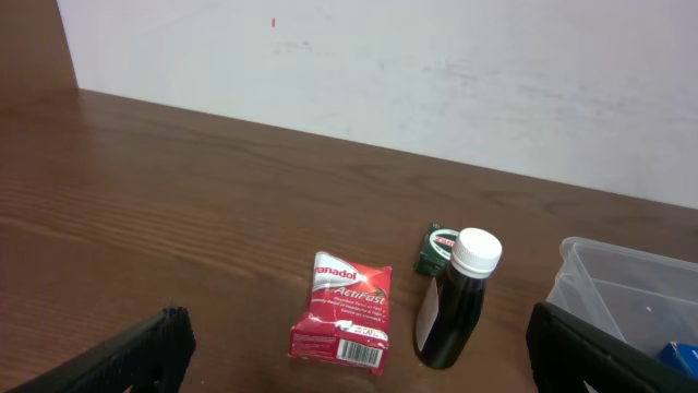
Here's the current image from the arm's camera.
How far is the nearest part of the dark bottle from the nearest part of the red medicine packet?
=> ~2.4 centimetres
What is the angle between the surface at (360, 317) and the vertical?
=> ~84 degrees
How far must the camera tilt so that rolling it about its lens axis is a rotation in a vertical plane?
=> ~32 degrees
